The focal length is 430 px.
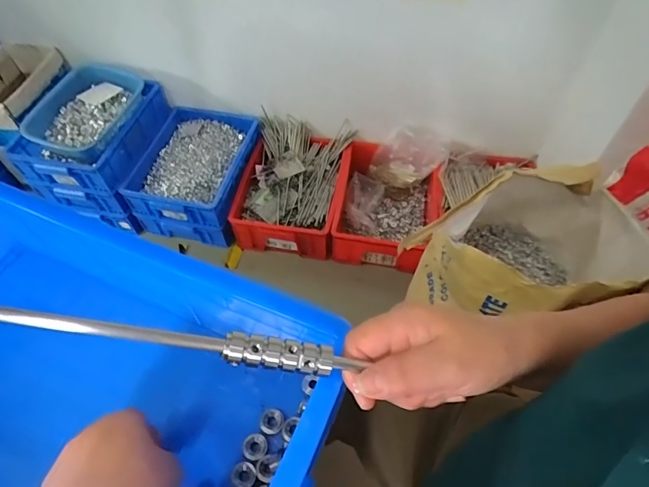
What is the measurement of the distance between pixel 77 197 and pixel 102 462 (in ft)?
4.39

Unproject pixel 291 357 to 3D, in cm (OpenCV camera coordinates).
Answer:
(-2.0, 6.9, 26.5)

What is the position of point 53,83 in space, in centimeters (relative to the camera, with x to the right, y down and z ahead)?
(-90.5, -53.6, 146.5)

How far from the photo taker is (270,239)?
136.8 cm

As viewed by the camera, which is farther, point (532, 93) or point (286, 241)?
point (286, 241)

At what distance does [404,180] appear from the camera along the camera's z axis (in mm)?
1472

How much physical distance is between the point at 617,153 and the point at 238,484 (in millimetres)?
981

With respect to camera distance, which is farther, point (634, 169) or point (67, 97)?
point (67, 97)

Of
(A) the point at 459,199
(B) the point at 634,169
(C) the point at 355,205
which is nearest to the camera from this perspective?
(B) the point at 634,169

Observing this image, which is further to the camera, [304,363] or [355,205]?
[355,205]

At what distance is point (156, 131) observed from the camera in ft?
4.93

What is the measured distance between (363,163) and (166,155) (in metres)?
0.69

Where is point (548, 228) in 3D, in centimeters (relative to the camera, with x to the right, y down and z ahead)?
(49.8, -3.4, 96.0)

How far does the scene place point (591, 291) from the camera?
2.198ft

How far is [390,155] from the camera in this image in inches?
57.99

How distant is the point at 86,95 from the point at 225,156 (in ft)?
1.62

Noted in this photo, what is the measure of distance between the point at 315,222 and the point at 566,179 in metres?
0.71

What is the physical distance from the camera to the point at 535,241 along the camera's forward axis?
3.306 ft

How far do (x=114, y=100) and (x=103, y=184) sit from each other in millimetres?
334

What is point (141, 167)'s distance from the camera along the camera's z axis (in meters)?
1.42

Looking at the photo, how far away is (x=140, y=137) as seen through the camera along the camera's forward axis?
1.45m

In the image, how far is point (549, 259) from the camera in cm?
96.2

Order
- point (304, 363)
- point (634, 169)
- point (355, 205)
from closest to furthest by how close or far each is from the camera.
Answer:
1. point (304, 363)
2. point (634, 169)
3. point (355, 205)
